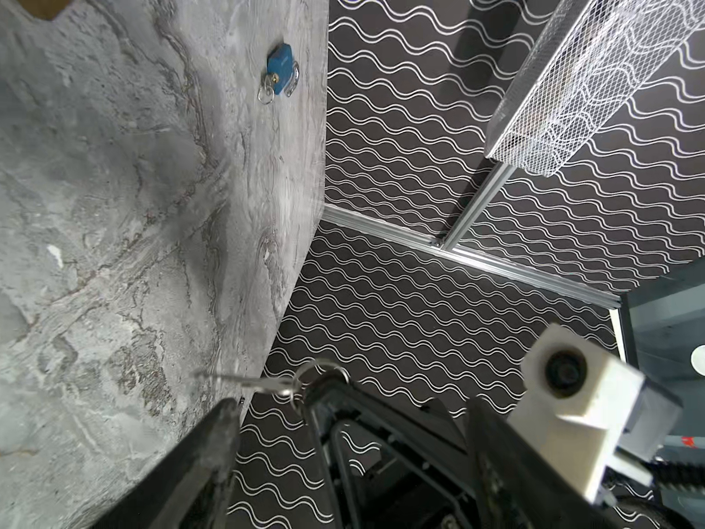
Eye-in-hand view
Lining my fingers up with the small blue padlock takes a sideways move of 76 millimetres to the left.
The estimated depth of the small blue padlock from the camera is 325 millimetres.
